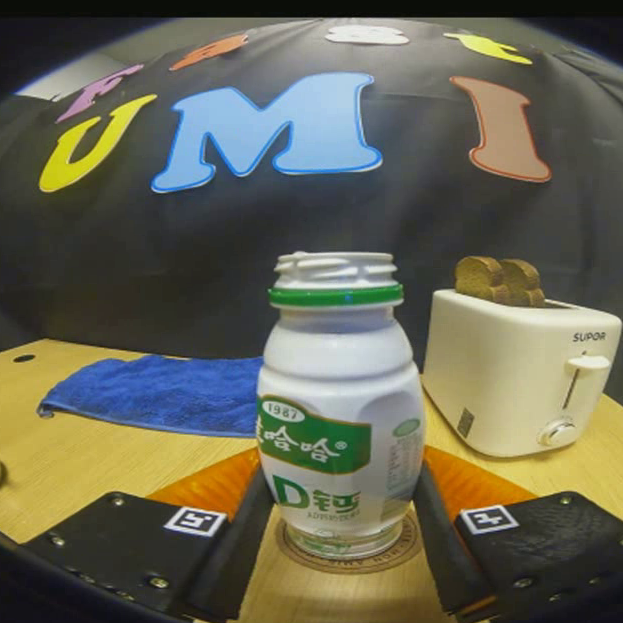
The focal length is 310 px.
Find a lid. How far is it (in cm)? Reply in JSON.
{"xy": [327, 277], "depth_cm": 8.3}
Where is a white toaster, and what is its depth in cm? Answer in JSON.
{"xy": [518, 360], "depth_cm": 18.2}
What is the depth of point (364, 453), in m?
0.087
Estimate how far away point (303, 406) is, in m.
0.084
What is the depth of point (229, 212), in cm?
35.7
